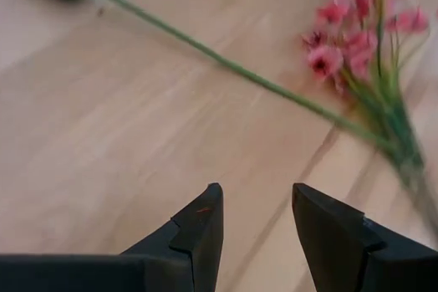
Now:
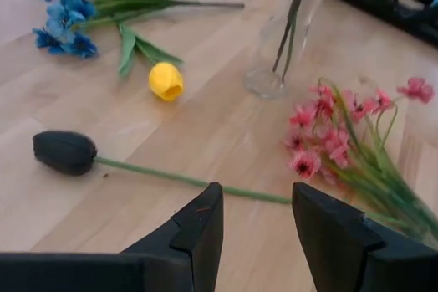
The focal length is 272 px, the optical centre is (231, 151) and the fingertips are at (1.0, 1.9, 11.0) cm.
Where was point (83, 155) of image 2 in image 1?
out of view
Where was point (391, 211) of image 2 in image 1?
[385, 132]
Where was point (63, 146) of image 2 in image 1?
out of view
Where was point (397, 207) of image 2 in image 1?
[392, 130]
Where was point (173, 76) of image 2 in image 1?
out of view
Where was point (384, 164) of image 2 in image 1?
[394, 87]
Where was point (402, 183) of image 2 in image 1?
[403, 109]
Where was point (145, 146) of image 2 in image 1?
out of view
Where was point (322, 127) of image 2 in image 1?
[348, 31]
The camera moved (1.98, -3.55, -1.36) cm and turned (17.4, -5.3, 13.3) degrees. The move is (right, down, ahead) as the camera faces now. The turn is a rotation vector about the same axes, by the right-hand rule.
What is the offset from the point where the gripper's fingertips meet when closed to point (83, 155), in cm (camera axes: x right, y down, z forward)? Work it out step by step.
In image 1: out of view, so can't triangulate
Depth ≈ 20.9 cm
Right of the camera = (x − centre x) × depth ÷ focal length = (83 − 231) × 20.9 ÷ 272 = -11.4 cm
Down from the camera = (y − centre y) × depth ÷ focal length = (155 − 151) × 20.9 ÷ 272 = 0.3 cm
Offset = (right, down, depth) − fingertips = (-11.4, 0.3, 20.9) − (1.0, 1.9, 11.0) = (-12.4, -1.6, 9.9) cm
Between the fingers? no
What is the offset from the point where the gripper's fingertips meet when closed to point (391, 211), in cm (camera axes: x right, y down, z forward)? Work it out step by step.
In image 1: (385, 132)
Lens distortion: small
Corrected for the turn = (385, 132) rotated by (-17.4, 5.3, -13.3) degrees = (422, 175)
Disparity in y = 175 − 211 = -36 px
Pixels from centre = 175 − 151 = 24 px
Depth = (focal length × move down − pixels from centre × move ahead) ÷ disparity = (272 × (-3.55) − 24 × (-1.36)) ÷ (-36) = (-965.6 − (-32.64)) ÷ (-36) = -932.96 ÷ (-36) = 25.9 cm
Right of the camera ≈ 15.5 cm
Down from the camera ≈ 5.8 cm
Offset = (right, down, depth) − fingertips = (15.5, 5.8, 25.9) − (1.0, 1.9, 11.0) = (14.5, 3.9, 14.9) cm
Between the fingers? no
